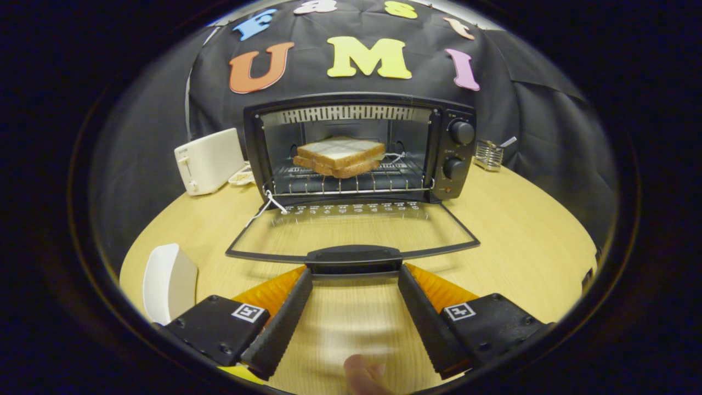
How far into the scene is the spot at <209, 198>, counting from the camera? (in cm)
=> roughly 33.0 centimeters
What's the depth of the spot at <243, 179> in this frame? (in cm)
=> roughly 37.8 centimeters
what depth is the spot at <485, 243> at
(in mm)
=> roughly 185 millimeters
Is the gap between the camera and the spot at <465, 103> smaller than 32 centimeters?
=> no
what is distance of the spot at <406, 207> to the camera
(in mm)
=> roughly 273 millimeters
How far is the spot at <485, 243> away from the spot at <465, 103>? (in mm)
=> roughly 754 millimeters
